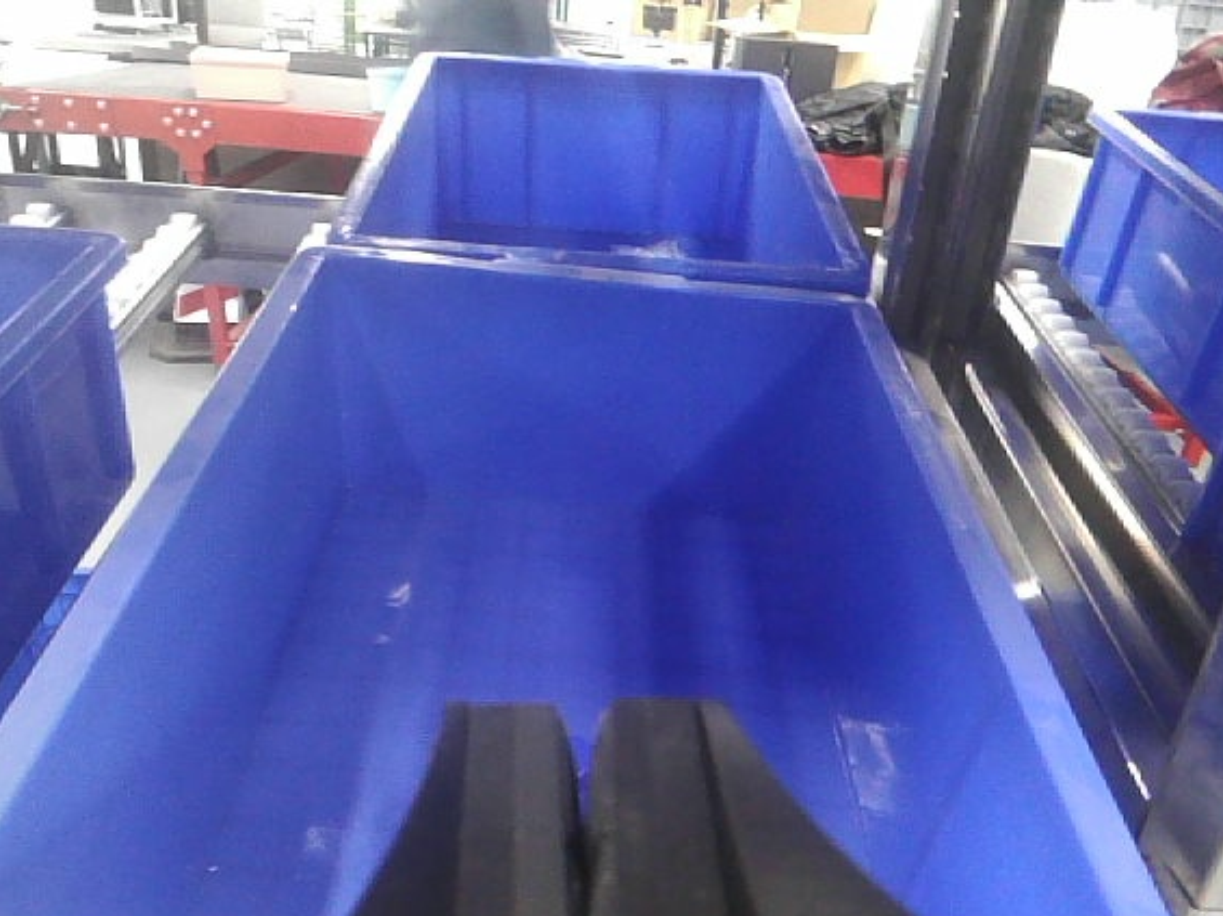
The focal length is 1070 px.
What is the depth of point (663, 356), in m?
0.686
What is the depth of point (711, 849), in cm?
8.9
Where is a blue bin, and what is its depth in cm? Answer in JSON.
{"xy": [674, 172], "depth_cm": 107.5}
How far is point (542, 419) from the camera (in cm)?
71.3
